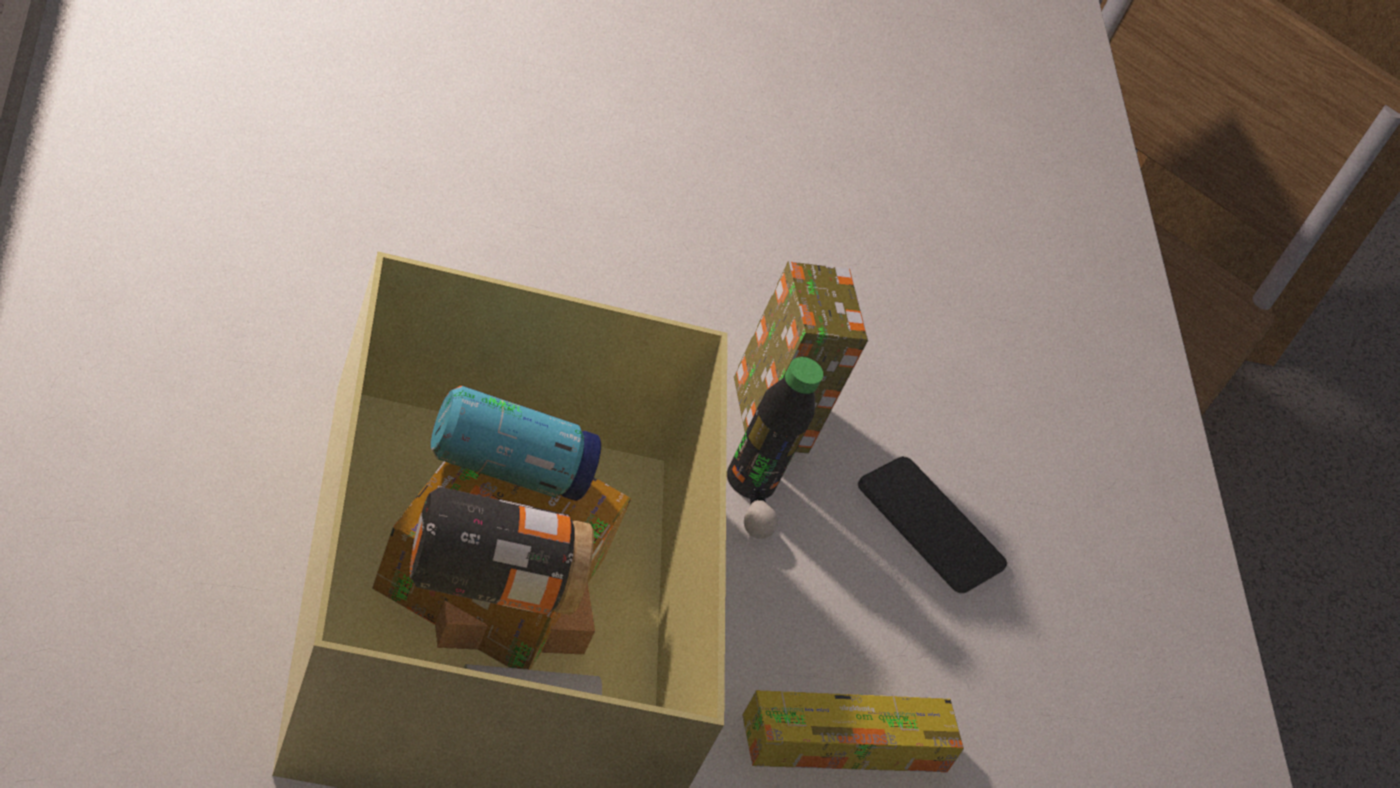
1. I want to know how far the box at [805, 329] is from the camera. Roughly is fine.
That's 198 cm.
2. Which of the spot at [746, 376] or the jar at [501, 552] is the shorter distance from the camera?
The jar at [501, 552] is closer to the camera.
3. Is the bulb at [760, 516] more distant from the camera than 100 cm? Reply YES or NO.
YES
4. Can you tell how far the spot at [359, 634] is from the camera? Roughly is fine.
Around 182 cm.
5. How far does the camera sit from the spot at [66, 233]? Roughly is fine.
Estimated at 201 cm.
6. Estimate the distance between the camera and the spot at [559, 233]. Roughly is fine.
Looks like 220 cm.
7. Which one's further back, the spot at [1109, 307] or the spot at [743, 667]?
The spot at [1109, 307], by depth.
